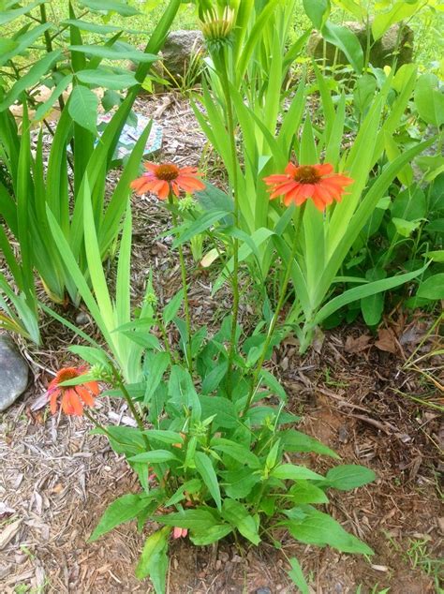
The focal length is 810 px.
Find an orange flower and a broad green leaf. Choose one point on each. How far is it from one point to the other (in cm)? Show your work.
Orange flower: pixel (308, 185), depth ≈ 85.8 cm
Broad green leaf: pixel (113, 52), depth ≈ 105.2 cm
Gap across the image ≈ 30.5 cm
Depth gap = 105.2 - 85.8 = 19.4 cm
Distance = √(gap across the image² + depth gap²) = √(30.5² + 19.4²) = 36.1 cm
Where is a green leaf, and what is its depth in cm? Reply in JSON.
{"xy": [324, 532], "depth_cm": 100.5}
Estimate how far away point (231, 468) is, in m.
1.050
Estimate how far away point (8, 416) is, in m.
1.276
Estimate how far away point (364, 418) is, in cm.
127.2
